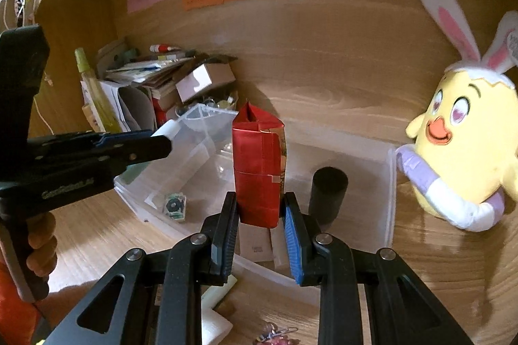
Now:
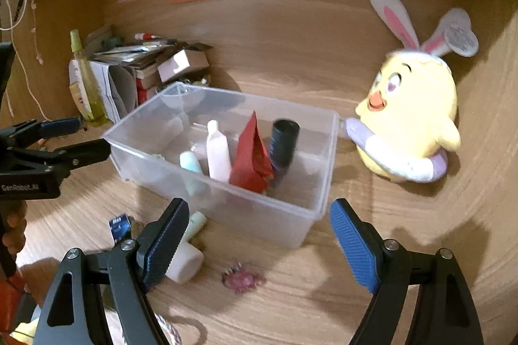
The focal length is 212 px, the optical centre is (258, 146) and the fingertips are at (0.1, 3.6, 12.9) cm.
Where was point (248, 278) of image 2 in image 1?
out of view
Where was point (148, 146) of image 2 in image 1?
[171, 178]
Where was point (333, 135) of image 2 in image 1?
[391, 181]
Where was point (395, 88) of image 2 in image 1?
[462, 117]
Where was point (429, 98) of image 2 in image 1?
[499, 132]
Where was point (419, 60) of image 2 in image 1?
[487, 80]
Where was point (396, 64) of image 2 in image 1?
[462, 85]
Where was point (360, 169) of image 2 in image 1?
[411, 207]
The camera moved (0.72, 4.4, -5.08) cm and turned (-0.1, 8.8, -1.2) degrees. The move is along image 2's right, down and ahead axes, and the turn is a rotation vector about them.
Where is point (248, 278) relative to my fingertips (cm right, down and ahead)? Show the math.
Match in image 1: out of view, so can't triangulate
Estimated depth ≈ 16.9 cm
Right of the camera ≈ -1.0 cm
Down from the camera ≈ 12.2 cm
From the fingertips = (right, down, depth) - fingertips = (-1.0, 12.2, 16.9) - (0.1, 3.6, 12.9) = (-1.1, 8.6, 4.0) cm
Would closing now pinch that exact spot? no
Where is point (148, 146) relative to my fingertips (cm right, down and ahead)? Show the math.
Match in image 1: (171, 178)
Lens distortion: too large to triangulate
Estimated depth ≈ 28.7 cm
Right of the camera ≈ -16.4 cm
Down from the camera ≈ -0.1 cm
From the fingertips = (right, down, depth) - fingertips = (-16.4, -0.1, 28.7) - (0.1, 3.6, 12.9) = (-16.5, -3.7, 15.8) cm
Would closing now pinch that exact spot? no
